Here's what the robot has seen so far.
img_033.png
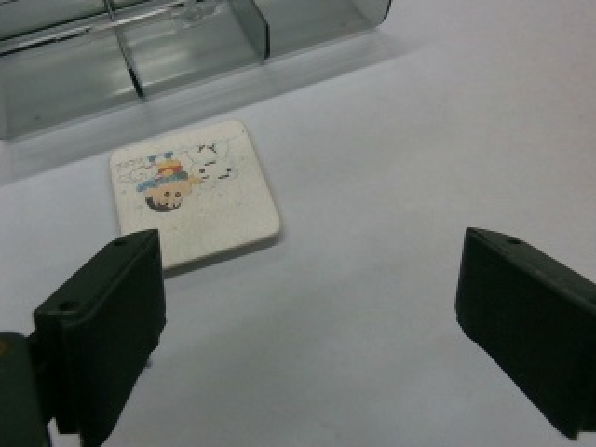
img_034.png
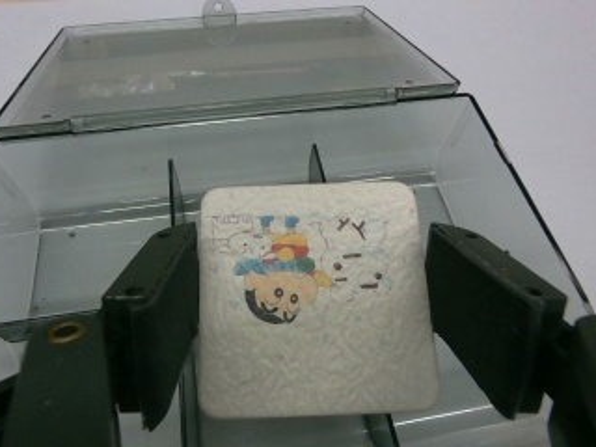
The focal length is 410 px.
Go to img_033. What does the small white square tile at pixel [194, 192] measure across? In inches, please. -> 2.3 inches
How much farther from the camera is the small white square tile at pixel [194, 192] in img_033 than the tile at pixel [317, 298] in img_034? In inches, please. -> 2.8 inches
